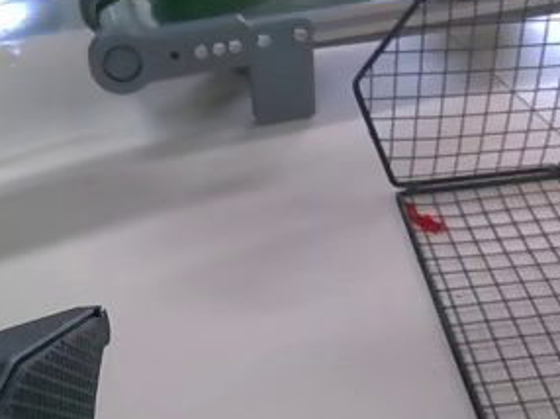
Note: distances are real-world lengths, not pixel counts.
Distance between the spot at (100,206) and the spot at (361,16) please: 204 mm
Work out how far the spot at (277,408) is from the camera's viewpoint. 322 mm
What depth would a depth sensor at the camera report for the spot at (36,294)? 397 mm
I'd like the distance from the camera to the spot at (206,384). 336 mm
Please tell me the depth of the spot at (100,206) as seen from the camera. 460 mm
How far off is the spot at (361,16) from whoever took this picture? 507 mm
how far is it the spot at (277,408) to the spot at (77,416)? 244 mm
